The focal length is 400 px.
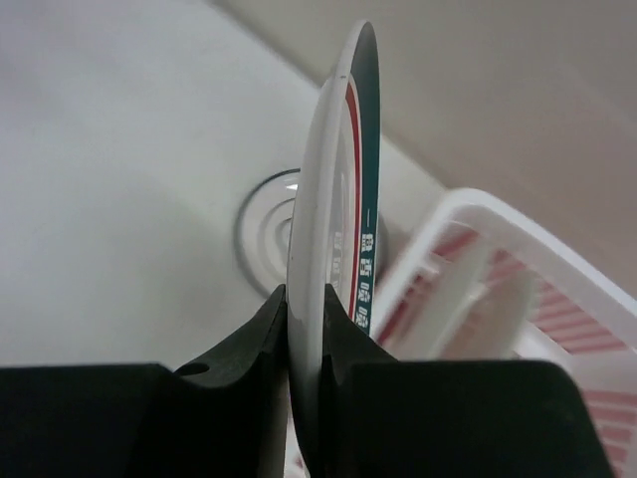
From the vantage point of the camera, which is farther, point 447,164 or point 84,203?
point 447,164

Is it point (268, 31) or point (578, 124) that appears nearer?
point (578, 124)

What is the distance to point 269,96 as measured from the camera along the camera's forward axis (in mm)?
534

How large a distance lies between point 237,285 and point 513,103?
35.2cm

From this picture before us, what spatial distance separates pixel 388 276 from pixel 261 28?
1.300 ft

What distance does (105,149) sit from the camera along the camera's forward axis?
1.484 ft

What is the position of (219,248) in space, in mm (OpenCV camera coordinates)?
(-115, 8, 450)

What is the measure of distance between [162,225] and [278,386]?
39.7 cm

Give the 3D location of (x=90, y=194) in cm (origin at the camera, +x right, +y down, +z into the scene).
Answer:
(-25.6, -5.2, 43.3)

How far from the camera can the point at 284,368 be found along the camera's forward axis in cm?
9.8

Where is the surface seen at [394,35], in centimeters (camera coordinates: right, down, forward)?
(8.1, -22.4, 42.4)

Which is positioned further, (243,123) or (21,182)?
(243,123)

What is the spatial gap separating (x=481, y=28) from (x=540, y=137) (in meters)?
0.134

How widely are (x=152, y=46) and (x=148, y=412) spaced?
590mm

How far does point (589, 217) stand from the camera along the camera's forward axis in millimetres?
459

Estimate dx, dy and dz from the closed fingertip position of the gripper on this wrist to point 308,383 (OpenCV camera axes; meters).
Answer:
(0.002, 0.012, -0.063)

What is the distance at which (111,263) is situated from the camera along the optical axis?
0.416 m

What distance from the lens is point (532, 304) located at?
30.7 centimetres

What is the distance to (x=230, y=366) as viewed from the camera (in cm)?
7.4

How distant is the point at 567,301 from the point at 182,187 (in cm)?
44.7

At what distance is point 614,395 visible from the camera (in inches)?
16.17

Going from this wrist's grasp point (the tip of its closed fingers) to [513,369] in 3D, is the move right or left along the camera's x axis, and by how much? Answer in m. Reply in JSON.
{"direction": "right", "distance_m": 0.022}

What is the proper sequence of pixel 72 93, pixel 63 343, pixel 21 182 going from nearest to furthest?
pixel 63 343, pixel 21 182, pixel 72 93

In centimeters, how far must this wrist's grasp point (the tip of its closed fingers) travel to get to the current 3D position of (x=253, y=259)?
31.1

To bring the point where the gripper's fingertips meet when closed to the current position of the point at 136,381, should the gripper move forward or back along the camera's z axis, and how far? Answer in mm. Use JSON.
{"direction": "back", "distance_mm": 116}

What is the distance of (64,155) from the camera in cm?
43.9

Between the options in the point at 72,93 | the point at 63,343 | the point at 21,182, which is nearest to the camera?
the point at 63,343
